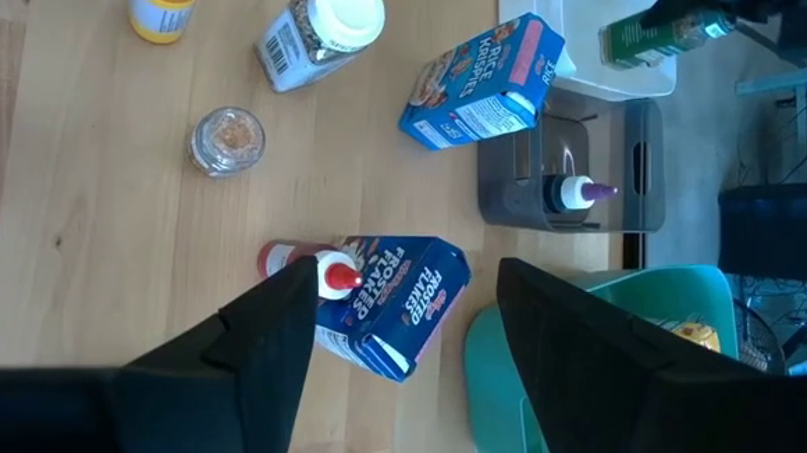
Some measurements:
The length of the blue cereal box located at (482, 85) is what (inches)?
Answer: 5.3 in.
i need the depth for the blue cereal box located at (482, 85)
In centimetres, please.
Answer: 32.0 cm.
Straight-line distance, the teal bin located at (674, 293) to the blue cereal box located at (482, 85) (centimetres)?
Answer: 34.2 cm.
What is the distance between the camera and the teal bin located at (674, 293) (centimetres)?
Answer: 47.8 cm.
